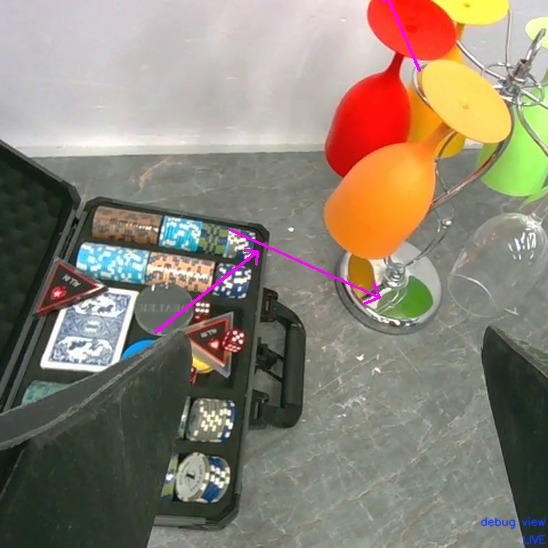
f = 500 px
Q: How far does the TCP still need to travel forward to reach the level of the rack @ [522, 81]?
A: Approx. 30.0 centimeters
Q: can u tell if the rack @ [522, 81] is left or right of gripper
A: Right
